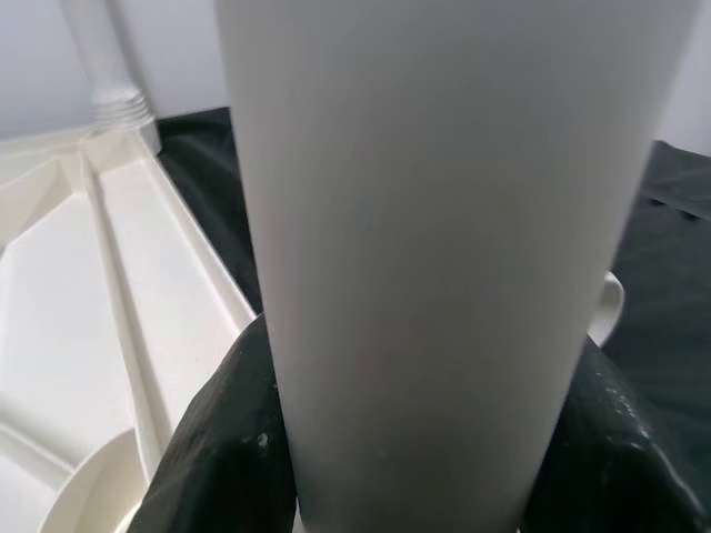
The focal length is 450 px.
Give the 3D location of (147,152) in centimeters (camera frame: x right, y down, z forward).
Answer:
(-21.3, -11.0, 45.5)

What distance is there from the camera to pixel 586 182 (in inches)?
1.85

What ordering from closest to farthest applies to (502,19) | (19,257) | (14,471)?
(502,19)
(14,471)
(19,257)

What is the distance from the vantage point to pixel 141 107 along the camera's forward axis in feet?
1.488

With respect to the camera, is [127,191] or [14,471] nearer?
[14,471]

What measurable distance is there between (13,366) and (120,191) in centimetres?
23.1

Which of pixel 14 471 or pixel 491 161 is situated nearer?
pixel 491 161

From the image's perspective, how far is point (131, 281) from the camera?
299 millimetres

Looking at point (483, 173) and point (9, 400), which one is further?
point (9, 400)

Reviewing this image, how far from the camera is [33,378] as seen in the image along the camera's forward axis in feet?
0.754

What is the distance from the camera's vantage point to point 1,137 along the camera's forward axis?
17.43 inches

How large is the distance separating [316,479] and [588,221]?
4.7 cm

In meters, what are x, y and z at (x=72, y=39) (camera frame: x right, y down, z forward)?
(-0.276, -0.215, 0.436)

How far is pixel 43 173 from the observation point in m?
0.462

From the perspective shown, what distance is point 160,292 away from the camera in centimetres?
28.2

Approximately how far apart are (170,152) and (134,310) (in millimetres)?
285

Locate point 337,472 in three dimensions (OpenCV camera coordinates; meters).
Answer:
(-0.002, 0.028, 0.059)

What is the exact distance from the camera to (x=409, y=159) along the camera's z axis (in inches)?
1.80

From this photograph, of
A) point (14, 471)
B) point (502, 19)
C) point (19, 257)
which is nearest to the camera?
point (502, 19)

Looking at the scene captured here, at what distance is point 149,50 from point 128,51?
0.021 metres

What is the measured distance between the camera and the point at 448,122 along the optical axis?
0.044 metres

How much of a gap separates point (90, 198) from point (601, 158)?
1.563ft

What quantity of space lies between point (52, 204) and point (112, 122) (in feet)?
0.325
